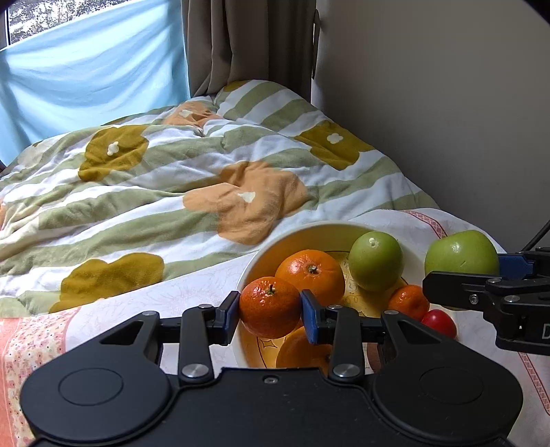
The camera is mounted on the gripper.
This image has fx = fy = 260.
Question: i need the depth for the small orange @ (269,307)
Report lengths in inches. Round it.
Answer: Roughly 5 in

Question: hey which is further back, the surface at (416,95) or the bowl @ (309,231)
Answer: The surface at (416,95)

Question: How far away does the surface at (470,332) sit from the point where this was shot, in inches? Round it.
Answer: Roughly 8 in

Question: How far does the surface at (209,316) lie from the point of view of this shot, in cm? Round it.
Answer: Roughly 11 cm

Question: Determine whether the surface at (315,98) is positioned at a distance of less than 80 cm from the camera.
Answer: Nope

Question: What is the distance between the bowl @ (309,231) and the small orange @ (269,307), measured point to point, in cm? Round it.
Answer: Roughly 13 cm

